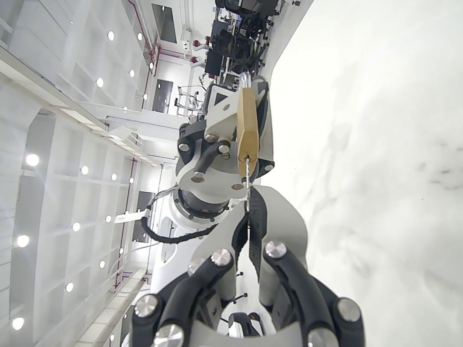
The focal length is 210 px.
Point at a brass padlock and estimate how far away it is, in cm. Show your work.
Pixel: (248, 128)
Opposite edges: (248, 85), (248, 179)
Size in pixels = 179 - 85 = 94 px
Physical size ≈ 5.4 cm
Distance from the camera = focal length * physical size / size in pixels = 210 * 5.4 / 94 = 12.1 cm
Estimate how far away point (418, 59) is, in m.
0.17
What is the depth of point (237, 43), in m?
3.99
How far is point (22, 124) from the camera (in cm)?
265.7
